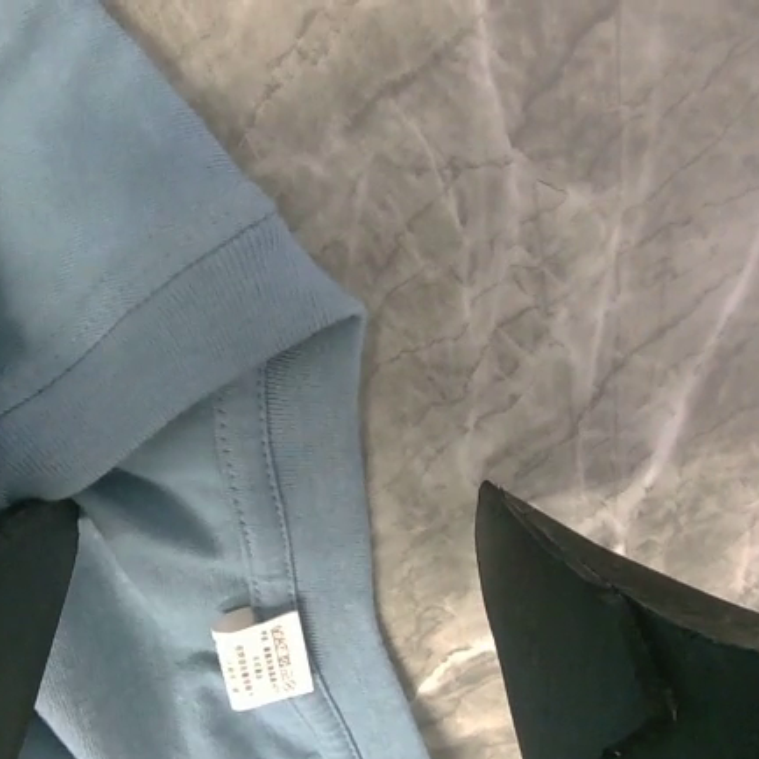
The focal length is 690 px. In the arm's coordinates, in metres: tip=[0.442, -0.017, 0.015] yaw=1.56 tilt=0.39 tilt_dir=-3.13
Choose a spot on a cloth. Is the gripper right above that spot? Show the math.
Cloth: pixel (9, 284)
Where the gripper would land: (273, 502)
Gap right in the picture ≈ -0.047 m
Gap up in the picture ≈ 0.050 m
Picture right, in the arm's axes = (cos(yaw), sin(yaw)) = (cos(1.56), sin(1.56)) = (0.011, 1.000)
Picture up, in the arm's axes = (-sin(yaw), cos(yaw)) = (-1.000, 0.011)
Move = gap right * picture right + gap up * picture up = -0.047 * (0.011, 1.000) + 0.050 * (-1.000, 0.011) = (-0.051, -0.046) m
New position = tip + move = (0.442, -0.017) + (-0.051, -0.046) = (0.391, -0.063) m
Distance to move = sqrt((-0.051)^2 + (-0.046)^2) = 0.069 m
Lined up (within 0.02 m)? 0.069 >= 0.02, so no
